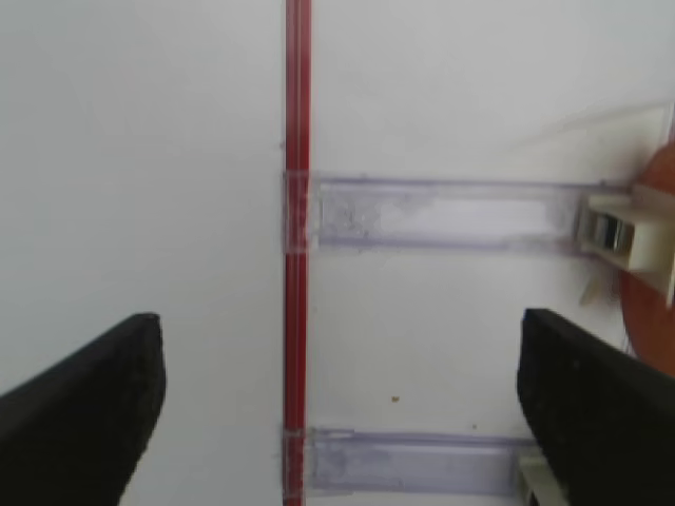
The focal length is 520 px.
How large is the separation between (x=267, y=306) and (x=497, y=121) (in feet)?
0.446

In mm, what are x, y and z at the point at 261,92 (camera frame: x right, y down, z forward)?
(-34, -59, 224)

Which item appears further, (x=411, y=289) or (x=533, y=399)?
(x=411, y=289)

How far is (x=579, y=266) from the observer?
0.791 feet

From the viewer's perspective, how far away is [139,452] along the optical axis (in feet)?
0.362

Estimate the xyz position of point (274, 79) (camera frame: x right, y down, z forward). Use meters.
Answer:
(-0.027, -0.064, 0.222)

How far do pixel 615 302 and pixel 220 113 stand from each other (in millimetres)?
202

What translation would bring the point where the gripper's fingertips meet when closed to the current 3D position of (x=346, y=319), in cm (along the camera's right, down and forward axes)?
(0.3, 1.7, 13.1)

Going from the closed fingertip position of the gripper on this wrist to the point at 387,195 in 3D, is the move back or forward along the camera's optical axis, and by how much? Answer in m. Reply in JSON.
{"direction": "forward", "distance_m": 0.113}

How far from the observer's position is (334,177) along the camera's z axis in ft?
0.764

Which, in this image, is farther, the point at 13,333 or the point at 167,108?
the point at 13,333

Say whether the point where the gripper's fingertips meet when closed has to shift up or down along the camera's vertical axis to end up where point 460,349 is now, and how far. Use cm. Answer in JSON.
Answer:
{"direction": "down", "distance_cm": 3.1}

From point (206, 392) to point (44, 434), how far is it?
198 millimetres

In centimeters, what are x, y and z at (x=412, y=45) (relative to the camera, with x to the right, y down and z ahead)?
(3.1, -7.6, 21.6)

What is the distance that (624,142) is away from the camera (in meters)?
0.225

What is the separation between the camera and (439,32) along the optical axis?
21.5cm

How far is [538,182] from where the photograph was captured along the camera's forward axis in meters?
0.231

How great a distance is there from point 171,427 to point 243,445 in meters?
0.039

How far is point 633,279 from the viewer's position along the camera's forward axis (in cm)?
21.8

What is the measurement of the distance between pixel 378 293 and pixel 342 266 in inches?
0.87

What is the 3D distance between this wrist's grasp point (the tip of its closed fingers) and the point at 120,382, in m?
0.048

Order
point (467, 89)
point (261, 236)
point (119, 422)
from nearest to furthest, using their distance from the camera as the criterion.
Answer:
point (119, 422), point (467, 89), point (261, 236)

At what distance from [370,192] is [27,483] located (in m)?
0.180

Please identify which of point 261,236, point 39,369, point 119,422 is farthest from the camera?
point 39,369

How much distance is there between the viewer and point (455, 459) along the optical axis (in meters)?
0.272

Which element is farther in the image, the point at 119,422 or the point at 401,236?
the point at 401,236

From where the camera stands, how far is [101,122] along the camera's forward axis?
0.753 ft
